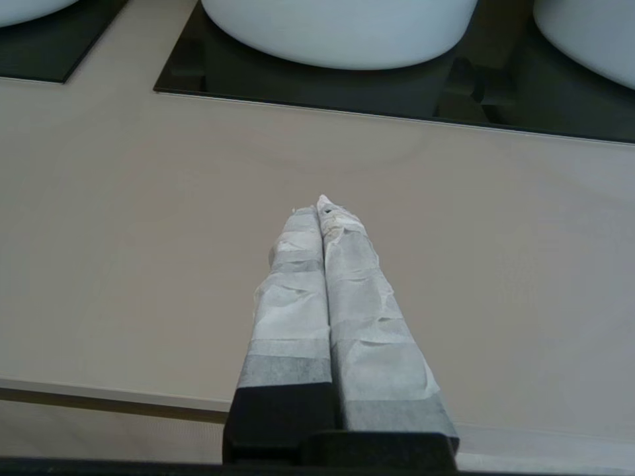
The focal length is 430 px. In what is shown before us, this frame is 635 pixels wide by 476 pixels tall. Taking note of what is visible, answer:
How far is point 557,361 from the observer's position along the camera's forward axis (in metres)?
0.259

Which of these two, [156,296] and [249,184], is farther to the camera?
[249,184]

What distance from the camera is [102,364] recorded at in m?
0.226

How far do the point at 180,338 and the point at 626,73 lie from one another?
0.470 metres

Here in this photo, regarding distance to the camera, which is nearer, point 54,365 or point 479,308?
point 54,365

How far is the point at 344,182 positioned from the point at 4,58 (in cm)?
34.8

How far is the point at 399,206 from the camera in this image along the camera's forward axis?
32.2 centimetres

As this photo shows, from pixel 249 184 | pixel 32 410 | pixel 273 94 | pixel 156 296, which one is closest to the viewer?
pixel 32 410

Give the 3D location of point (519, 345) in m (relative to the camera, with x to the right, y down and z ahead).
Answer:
(0.120, 0.064, 0.263)

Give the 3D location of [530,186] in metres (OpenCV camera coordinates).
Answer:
(0.168, -0.041, 0.350)

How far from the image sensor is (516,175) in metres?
0.356

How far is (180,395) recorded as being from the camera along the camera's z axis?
0.727ft

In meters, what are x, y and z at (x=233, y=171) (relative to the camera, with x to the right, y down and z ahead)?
(-0.065, -0.051, 0.327)

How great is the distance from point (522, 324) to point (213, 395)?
0.190 m

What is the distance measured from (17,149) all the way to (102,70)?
0.390 ft

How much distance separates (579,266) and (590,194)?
7.8cm

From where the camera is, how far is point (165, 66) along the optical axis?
39.9 centimetres

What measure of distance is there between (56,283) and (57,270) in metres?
0.010

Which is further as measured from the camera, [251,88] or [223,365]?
[251,88]

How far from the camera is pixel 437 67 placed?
0.438 meters

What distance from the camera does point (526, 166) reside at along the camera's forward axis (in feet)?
1.196

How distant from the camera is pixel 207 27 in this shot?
1.464 ft

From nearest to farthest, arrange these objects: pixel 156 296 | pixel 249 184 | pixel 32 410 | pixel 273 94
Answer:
1. pixel 32 410
2. pixel 156 296
3. pixel 249 184
4. pixel 273 94
